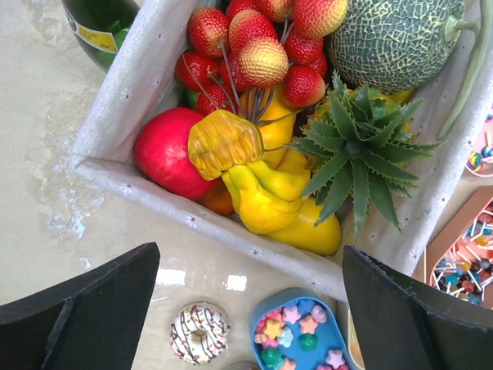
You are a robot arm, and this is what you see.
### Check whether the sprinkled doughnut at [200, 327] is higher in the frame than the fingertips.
No

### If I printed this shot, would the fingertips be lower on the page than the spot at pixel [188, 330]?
No

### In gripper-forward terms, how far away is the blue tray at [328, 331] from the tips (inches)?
2.4 in

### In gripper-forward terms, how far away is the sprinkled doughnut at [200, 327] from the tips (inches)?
2.1 in

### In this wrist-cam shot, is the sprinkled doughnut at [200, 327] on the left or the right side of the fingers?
Left

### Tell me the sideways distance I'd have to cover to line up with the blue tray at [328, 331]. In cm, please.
8.7 cm to the right

